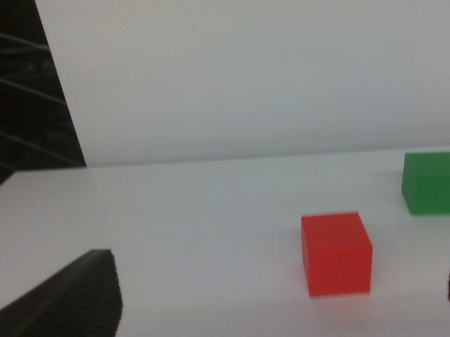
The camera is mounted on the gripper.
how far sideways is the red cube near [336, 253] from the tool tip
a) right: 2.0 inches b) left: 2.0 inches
a
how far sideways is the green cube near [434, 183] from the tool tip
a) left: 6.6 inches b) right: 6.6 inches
b
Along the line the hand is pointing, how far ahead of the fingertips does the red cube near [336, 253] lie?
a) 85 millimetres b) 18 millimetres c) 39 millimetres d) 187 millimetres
d
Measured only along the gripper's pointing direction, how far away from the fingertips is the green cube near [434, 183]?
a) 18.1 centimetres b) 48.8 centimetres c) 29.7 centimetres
c
